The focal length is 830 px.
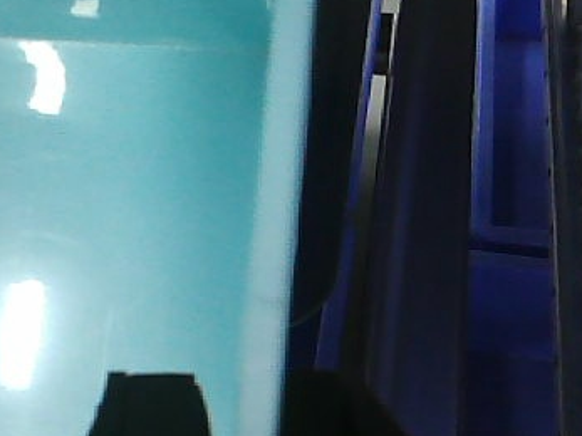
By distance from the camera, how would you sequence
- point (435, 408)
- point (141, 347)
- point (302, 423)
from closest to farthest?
point (302, 423) < point (141, 347) < point (435, 408)

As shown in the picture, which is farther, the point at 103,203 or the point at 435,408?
the point at 435,408

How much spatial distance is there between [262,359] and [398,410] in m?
0.24

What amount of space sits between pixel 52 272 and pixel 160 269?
0.03m

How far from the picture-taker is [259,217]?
0.11 m

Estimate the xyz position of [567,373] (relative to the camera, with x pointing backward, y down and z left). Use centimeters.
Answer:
(-37.7, 6.8, -12.0)

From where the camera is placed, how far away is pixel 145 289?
206mm

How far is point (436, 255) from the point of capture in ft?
1.18

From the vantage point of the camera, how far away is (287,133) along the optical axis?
110 mm

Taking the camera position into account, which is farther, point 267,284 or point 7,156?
point 7,156

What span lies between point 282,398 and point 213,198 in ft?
0.41

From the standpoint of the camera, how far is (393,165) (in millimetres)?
389

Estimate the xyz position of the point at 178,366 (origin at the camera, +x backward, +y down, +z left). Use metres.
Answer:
(-0.202, 0.036, 0.027)

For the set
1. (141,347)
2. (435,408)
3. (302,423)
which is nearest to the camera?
(302,423)

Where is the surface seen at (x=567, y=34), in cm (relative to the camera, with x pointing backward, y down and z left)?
(-49.5, -10.6, -15.9)

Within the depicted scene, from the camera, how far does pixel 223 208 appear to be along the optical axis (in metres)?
0.21

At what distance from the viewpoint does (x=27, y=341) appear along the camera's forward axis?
0.20m

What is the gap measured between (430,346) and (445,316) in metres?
0.01

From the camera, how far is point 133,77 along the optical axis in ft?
0.74

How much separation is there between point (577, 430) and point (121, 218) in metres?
0.24

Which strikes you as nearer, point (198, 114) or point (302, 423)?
point (302, 423)

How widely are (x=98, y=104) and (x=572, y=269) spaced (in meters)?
0.27

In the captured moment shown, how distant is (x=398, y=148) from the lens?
394mm
